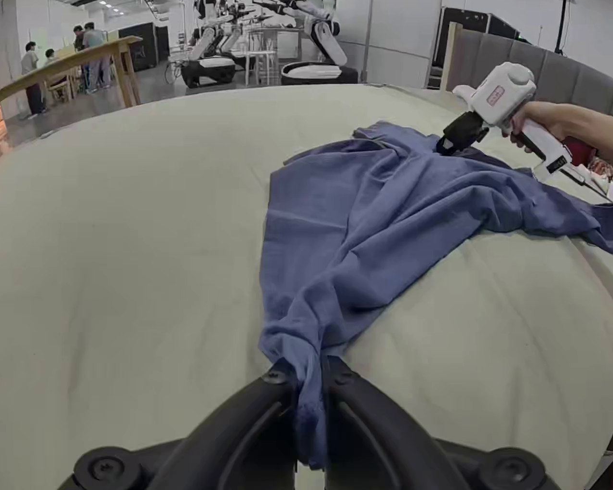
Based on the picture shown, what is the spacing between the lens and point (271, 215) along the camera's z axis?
0.272 m

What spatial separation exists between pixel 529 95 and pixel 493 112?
0.238ft

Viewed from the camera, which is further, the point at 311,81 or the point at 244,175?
the point at 311,81

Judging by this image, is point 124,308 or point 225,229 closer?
point 124,308

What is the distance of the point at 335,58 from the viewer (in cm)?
217.9

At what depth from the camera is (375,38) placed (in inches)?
102.38

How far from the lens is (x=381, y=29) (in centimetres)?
245.8

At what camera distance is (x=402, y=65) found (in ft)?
8.125

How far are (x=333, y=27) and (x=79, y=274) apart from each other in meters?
2.758

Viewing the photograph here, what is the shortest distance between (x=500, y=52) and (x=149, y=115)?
4.352 ft

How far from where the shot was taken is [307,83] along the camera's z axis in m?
2.171

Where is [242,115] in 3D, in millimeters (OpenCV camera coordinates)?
(-146, -294, 567)

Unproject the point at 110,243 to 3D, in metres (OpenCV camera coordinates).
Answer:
(-0.209, -0.001, 0.246)

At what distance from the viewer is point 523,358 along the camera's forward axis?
16.0 cm

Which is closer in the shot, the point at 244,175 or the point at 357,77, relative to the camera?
the point at 244,175

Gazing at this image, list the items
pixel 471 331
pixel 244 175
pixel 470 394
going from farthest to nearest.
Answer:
pixel 244 175 > pixel 471 331 > pixel 470 394

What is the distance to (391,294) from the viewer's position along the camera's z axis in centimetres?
20.1

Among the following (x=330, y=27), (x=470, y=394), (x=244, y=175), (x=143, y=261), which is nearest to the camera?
(x=470, y=394)

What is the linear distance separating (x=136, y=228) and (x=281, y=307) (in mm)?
195

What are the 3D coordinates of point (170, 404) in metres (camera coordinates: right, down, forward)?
(-0.085, 0.101, 0.140)

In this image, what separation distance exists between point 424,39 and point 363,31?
980 millimetres

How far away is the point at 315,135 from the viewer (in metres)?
0.473

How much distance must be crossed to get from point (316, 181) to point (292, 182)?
0.028 m
